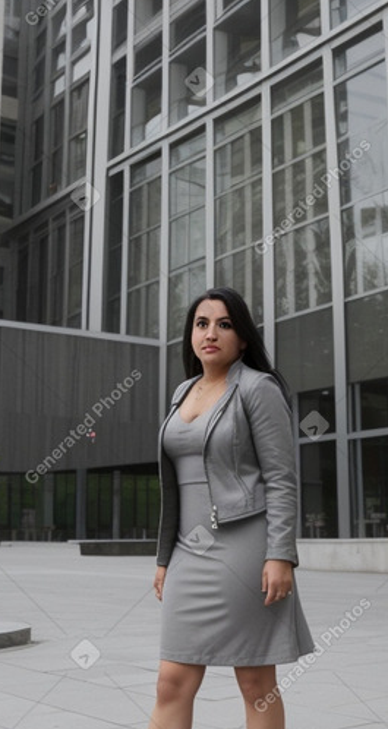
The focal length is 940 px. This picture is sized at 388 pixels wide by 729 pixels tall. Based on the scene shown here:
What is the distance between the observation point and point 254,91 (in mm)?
31275

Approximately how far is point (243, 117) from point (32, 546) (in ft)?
53.0

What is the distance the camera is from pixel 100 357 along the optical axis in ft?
115

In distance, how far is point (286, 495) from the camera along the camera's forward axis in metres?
3.07

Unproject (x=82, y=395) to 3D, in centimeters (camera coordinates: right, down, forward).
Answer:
(-411, 116, 3485)

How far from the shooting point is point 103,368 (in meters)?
35.1

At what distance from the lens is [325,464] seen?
2685 cm

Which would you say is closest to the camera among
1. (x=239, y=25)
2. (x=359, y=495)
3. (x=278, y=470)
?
(x=278, y=470)

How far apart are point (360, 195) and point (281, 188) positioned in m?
3.83

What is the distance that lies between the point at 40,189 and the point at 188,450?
43874 millimetres

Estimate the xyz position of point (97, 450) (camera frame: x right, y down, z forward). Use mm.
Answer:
(-3521, 3119, 34460)

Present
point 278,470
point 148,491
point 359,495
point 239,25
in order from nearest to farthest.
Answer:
1. point 278,470
2. point 359,495
3. point 239,25
4. point 148,491

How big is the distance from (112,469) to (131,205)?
414 inches

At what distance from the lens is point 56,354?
3464 cm

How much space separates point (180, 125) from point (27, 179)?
1471cm

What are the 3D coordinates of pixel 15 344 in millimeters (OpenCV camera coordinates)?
(-6421, -713, 33930)

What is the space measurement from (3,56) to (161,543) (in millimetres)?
50082

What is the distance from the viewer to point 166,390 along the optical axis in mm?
35681

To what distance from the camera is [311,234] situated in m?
28.1

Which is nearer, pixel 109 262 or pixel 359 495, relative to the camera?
pixel 359 495

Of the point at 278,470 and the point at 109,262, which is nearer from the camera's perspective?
the point at 278,470

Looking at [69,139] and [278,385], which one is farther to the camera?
[69,139]

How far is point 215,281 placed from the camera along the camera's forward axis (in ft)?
106
